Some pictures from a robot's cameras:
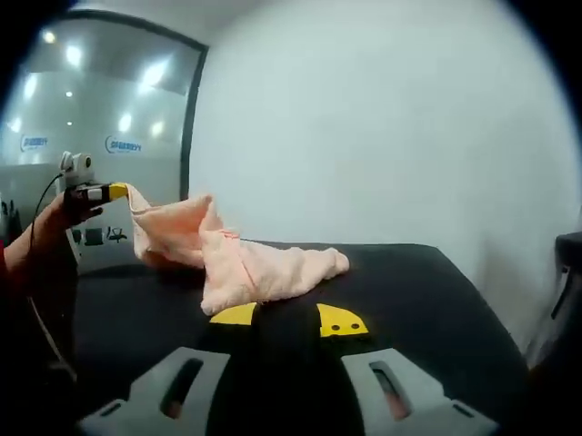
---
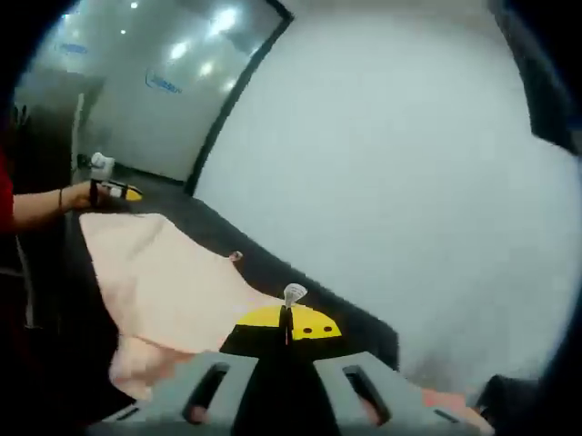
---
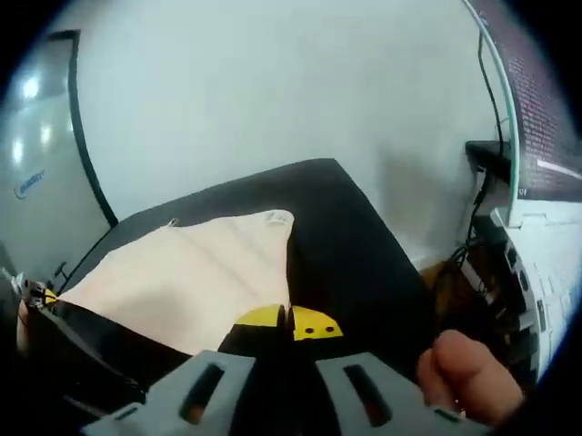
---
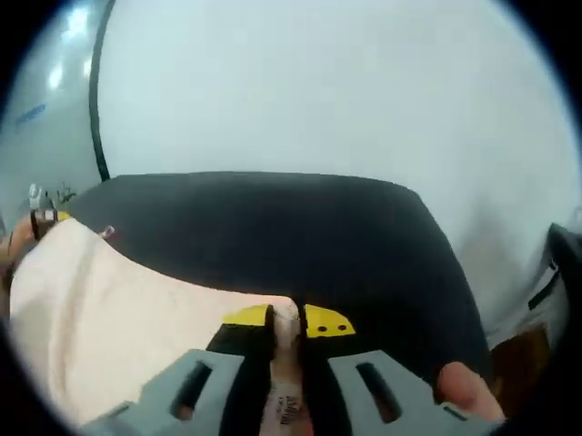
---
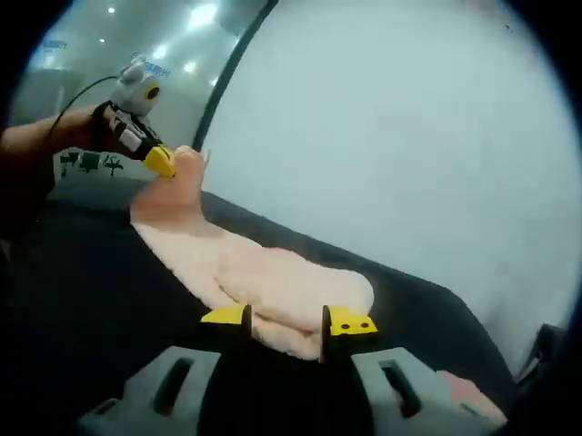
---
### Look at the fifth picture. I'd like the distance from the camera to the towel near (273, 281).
~19.1 centimetres.

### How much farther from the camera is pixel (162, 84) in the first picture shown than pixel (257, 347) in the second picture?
76.8 centimetres.

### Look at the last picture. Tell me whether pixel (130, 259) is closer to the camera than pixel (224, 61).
Yes.

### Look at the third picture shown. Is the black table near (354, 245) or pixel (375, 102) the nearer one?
The black table near (354, 245).

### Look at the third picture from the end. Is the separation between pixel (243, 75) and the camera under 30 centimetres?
No.

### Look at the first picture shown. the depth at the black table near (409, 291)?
~21.1 centimetres.

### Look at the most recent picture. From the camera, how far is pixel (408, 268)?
~46.4 centimetres.

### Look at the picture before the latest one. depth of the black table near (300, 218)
~22.6 centimetres.

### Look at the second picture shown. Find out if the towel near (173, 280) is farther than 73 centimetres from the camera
No.

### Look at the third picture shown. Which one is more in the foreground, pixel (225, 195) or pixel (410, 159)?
Pixel (225, 195).

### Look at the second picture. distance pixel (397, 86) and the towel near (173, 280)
~97.7 centimetres.

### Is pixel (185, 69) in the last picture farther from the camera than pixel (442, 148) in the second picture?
Yes.

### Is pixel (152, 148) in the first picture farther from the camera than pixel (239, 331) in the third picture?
Yes.

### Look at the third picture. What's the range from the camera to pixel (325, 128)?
~60.2 centimetres.

